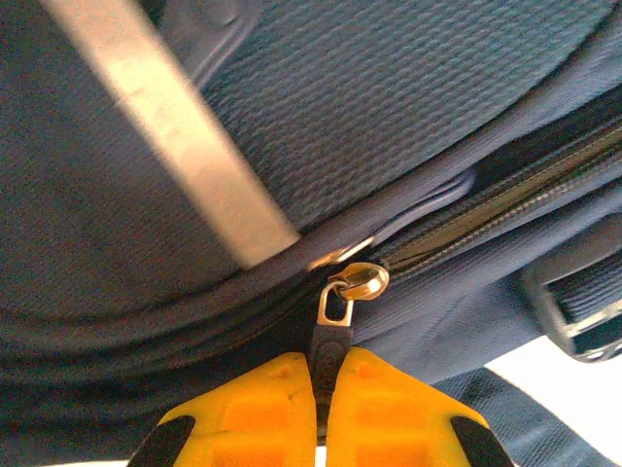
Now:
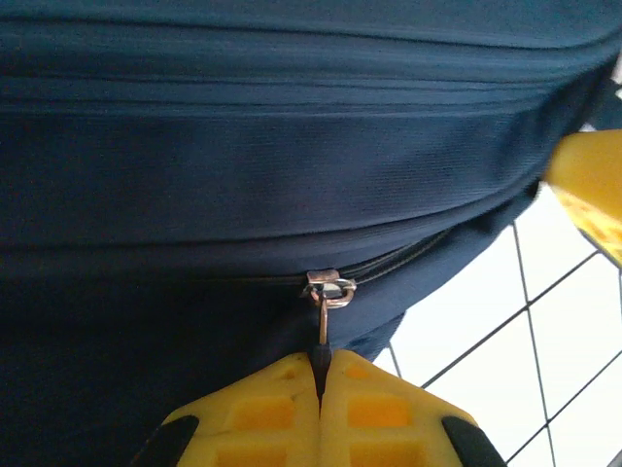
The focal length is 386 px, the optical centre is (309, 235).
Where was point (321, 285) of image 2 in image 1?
moved
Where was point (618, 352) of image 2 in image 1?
out of view
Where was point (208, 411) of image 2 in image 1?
on the gripper
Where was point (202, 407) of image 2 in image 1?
on the gripper
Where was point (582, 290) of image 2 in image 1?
out of view
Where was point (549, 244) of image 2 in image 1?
out of view
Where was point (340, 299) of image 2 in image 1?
moved
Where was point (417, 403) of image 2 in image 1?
on the gripper
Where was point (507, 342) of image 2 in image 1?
out of view
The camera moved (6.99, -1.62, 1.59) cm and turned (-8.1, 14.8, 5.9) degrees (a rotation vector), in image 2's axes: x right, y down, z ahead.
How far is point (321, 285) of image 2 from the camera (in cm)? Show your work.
In image 1: it moved, so can't triangulate
Depth ≈ 8.7 cm
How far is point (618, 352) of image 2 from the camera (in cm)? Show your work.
In image 1: out of view, so can't triangulate
Depth ≈ 29.9 cm
